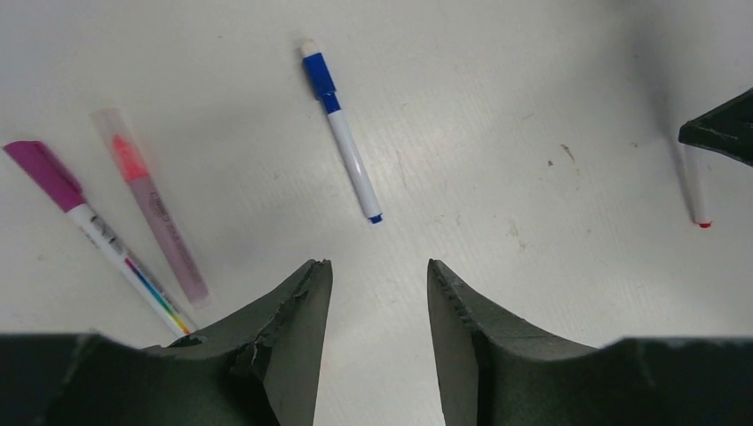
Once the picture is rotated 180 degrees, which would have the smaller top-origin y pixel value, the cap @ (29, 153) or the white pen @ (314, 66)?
the cap
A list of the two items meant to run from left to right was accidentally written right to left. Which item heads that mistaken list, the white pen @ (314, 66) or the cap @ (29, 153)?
the white pen
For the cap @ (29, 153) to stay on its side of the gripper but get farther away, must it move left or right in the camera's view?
left
